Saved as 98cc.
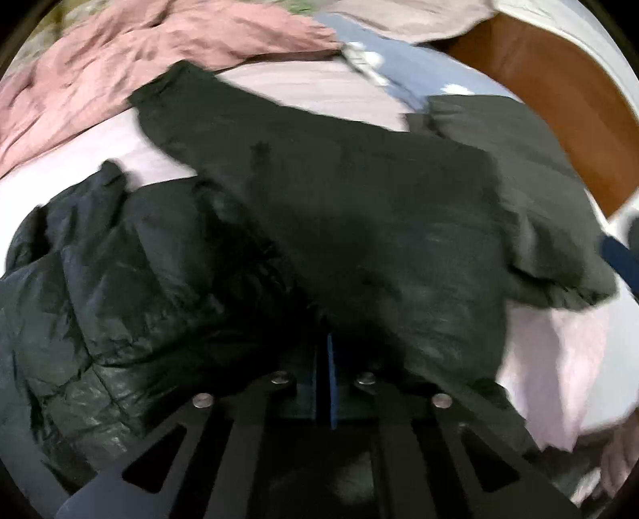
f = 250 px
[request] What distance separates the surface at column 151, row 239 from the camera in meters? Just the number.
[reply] 0.105
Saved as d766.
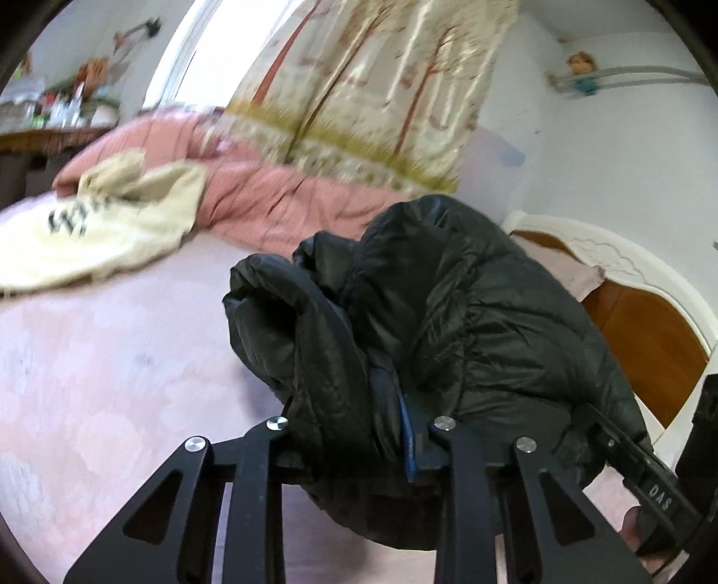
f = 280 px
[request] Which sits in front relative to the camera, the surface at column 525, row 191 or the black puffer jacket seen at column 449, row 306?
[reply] black puffer jacket seen at column 449, row 306
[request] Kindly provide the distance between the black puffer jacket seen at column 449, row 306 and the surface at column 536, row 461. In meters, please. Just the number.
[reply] 0.081
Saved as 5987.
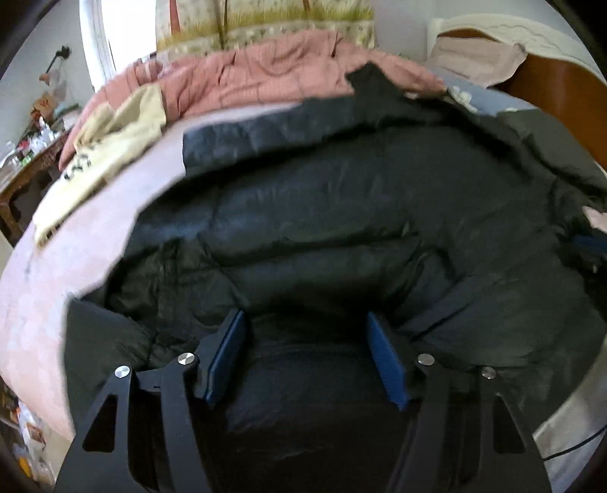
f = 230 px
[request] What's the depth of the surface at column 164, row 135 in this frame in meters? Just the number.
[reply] 0.496
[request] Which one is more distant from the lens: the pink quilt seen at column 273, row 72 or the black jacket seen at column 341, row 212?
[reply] pink quilt
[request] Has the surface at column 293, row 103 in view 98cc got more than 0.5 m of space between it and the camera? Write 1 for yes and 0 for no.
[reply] 0
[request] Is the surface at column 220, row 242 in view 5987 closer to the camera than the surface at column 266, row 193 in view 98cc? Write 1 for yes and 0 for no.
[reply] 0
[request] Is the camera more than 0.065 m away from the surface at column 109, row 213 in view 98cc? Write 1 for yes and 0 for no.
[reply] 1
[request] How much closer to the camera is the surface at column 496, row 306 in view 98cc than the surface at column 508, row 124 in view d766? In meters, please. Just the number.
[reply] 1.092
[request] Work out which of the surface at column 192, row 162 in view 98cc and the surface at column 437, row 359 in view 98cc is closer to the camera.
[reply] surface at column 437, row 359 in view 98cc
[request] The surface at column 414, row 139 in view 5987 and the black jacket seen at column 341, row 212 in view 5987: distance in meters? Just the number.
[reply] 0.182
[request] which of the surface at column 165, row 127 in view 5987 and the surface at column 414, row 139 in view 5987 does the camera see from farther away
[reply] surface at column 165, row 127 in view 5987
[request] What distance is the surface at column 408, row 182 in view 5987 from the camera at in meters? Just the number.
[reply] 0.190
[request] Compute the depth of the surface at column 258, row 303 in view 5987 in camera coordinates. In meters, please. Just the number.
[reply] 0.132
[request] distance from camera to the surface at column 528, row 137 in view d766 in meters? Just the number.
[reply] 1.239
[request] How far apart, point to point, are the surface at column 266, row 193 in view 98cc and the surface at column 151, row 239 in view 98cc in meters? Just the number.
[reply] 0.067
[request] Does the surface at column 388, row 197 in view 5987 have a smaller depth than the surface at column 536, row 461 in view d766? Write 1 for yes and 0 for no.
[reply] 0
